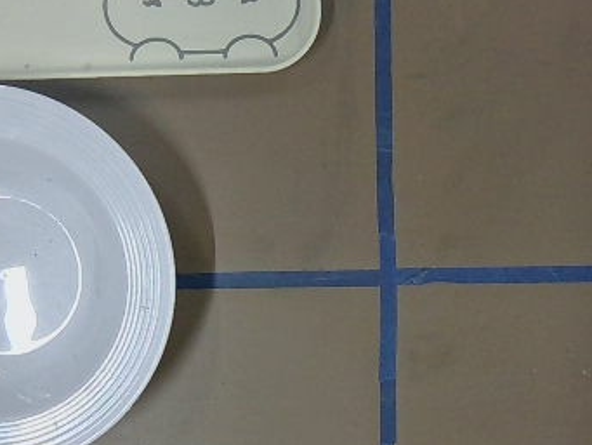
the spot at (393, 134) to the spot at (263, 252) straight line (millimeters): 106
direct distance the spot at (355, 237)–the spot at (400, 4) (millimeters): 141
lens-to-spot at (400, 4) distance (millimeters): 481
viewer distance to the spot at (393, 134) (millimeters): 484
